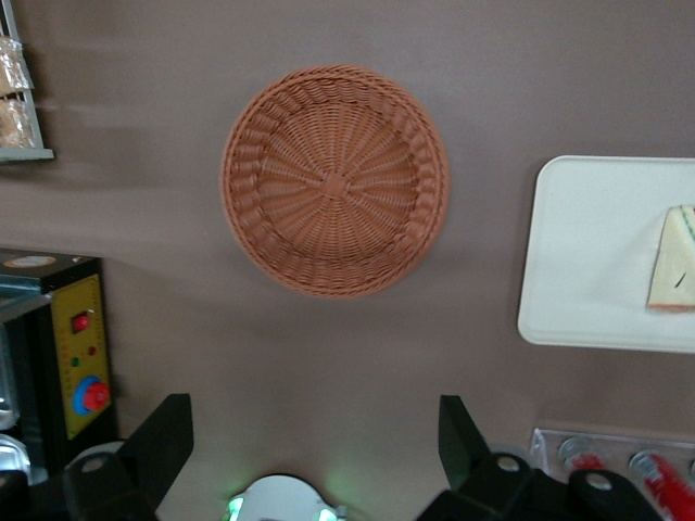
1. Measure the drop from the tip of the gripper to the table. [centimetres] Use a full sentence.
To bring its tips level with the table, the hand must descend 45.0 cm.
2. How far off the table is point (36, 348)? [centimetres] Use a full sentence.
Point (36, 348) is 13.2 cm above the table.
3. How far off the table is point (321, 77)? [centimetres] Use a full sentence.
Measured up from the table, point (321, 77) is at 5.5 cm.
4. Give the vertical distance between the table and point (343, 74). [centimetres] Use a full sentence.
Point (343, 74) is 5.8 cm above the table.
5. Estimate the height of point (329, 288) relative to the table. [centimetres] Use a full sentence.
Relative to the table, the height of point (329, 288) is 4.9 cm.
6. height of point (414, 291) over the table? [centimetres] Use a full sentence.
Relative to the table, the height of point (414, 291) is 0.0 cm.
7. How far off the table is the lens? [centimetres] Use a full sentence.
The lens's height over the table is 59.3 cm.
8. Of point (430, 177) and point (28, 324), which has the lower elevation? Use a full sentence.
Of point (430, 177) and point (28, 324), point (430, 177) is lower.
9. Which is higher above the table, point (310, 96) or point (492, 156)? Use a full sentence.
The one that's higher is point (310, 96).
